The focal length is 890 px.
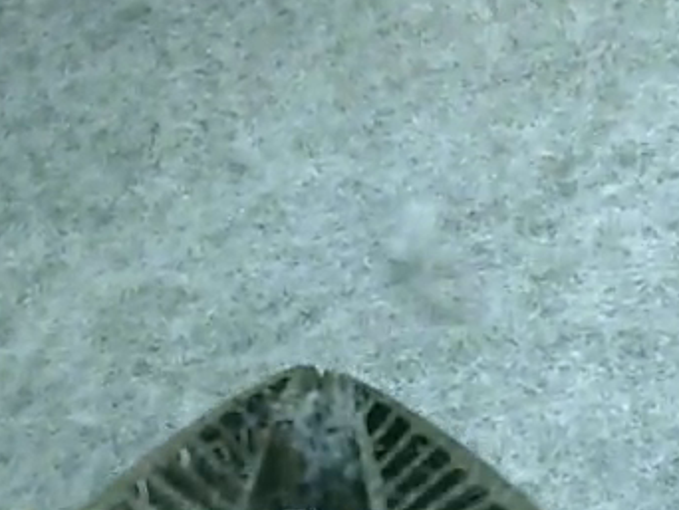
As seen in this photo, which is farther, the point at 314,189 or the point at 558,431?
the point at 314,189

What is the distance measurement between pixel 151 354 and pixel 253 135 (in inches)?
2.26

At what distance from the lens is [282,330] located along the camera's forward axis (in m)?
0.198

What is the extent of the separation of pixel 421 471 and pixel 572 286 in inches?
3.91

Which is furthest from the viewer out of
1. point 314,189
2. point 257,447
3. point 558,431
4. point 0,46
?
point 0,46

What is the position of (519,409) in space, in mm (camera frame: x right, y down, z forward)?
(37, 32, 185)

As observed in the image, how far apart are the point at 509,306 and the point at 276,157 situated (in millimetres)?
66

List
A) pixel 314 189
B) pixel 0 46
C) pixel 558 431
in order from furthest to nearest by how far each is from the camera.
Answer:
1. pixel 0 46
2. pixel 314 189
3. pixel 558 431

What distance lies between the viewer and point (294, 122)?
217 mm

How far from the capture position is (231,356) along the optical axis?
197mm

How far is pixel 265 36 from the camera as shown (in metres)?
0.228

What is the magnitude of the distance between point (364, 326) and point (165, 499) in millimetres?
99

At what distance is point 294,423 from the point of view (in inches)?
4.54

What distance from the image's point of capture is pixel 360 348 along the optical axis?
194 mm

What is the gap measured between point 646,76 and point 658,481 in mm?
95

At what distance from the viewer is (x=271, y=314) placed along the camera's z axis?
0.654 feet

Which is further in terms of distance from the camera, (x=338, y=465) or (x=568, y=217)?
(x=568, y=217)

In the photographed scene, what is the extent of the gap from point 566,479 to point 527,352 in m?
0.027

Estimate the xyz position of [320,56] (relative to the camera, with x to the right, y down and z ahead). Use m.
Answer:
(-0.005, -0.050, 0.224)

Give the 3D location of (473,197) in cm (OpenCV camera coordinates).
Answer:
(3.1, -1.3, 20.5)

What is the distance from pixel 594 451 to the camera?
0.180 metres

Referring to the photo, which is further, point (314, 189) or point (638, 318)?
point (314, 189)

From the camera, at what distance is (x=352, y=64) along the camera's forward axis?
0.729 feet
